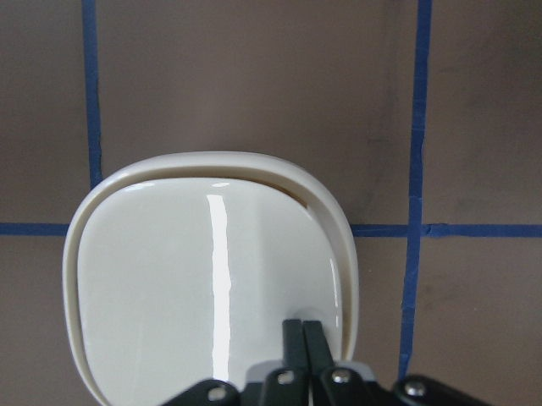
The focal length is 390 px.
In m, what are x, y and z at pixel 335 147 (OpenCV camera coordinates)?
(0.044, -0.039, 0.291)

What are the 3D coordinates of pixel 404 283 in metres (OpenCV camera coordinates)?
(0.100, 0.065, 0.305)

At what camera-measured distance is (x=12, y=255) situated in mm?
306

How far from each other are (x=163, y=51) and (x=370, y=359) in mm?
285

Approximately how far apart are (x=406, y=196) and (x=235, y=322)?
17.9 centimetres

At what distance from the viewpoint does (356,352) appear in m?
0.313

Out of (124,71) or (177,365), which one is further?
(124,71)

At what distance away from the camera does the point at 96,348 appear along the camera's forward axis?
0.177 m

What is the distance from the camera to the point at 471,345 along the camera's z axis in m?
0.311

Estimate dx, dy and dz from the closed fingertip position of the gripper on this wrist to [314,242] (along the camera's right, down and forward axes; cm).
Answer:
(0.5, -4.2, 0.4)

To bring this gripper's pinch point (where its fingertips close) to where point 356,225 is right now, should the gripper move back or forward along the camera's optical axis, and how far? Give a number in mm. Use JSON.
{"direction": "forward", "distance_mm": 139}

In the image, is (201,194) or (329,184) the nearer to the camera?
(201,194)

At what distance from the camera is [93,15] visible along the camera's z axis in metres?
0.280

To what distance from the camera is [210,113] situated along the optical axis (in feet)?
0.947

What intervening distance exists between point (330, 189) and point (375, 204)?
0.036 meters

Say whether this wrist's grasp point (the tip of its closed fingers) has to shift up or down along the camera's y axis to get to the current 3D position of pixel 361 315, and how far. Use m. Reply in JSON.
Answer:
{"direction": "down", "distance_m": 0.031}

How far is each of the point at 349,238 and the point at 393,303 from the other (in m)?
0.161

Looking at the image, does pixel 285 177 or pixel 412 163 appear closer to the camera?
pixel 285 177

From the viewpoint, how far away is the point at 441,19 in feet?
0.907

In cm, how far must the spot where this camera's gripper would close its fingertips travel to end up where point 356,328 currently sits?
3.4

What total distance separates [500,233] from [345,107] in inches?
5.99

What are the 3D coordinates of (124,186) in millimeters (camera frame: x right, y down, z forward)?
(-64, -6, 167)

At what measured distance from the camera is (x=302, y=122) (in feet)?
0.946

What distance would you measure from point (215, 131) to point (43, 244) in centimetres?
16.2

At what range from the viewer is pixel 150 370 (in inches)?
7.02
